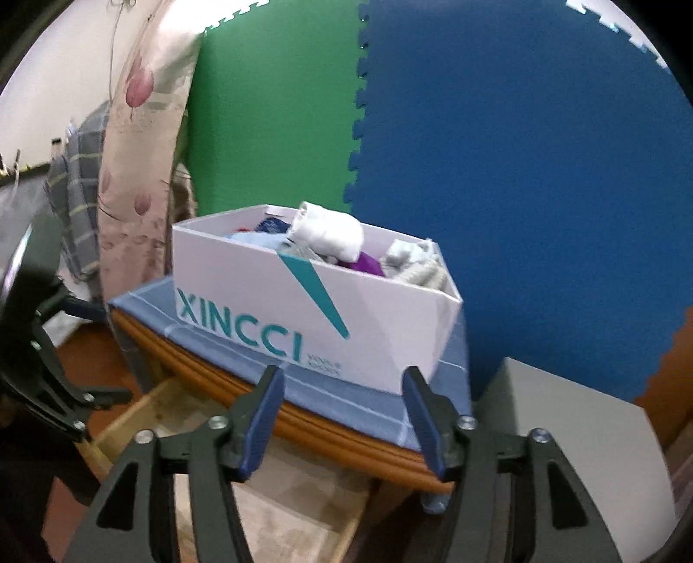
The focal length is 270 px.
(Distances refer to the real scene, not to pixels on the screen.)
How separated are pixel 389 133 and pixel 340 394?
495 millimetres

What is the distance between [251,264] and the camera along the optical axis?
0.219 metres

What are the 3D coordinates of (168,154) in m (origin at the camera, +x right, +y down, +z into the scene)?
(-0.514, -0.424, 0.578)

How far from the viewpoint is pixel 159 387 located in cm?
35.1

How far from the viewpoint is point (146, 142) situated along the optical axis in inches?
20.36

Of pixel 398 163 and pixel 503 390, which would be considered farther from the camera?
pixel 398 163

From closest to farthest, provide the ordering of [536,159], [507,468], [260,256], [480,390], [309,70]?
[507,468], [260,256], [536,159], [309,70], [480,390]

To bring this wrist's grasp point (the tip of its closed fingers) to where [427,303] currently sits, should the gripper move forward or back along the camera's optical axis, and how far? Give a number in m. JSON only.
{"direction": "forward", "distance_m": 0.070}

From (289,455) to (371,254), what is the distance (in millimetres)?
359

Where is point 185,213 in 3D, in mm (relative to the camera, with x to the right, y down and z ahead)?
(-524, -284, 749)

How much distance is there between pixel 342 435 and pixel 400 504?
6.73 inches

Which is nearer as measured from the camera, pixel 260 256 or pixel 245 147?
pixel 260 256

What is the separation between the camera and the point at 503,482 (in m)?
0.208

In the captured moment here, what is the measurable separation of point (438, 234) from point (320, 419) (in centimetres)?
43.5

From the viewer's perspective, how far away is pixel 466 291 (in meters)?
0.518

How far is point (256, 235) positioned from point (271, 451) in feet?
1.118

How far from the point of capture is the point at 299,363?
25.3 cm

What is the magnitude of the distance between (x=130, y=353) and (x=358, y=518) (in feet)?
1.393

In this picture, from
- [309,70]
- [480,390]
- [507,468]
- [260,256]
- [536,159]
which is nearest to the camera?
[507,468]

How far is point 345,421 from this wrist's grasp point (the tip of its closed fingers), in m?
0.097

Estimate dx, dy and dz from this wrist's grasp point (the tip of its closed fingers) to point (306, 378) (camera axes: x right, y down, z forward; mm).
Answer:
(-35, 40, 114)

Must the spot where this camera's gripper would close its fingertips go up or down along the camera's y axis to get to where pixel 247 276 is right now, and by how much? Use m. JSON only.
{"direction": "up", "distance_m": 0.056}

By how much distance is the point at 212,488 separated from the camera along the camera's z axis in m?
0.047

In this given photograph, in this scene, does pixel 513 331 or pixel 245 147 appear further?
pixel 245 147

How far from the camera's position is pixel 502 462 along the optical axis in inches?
2.37

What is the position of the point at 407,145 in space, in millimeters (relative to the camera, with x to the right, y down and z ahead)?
(132, -307, 461)

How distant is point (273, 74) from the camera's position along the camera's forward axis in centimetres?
48.8
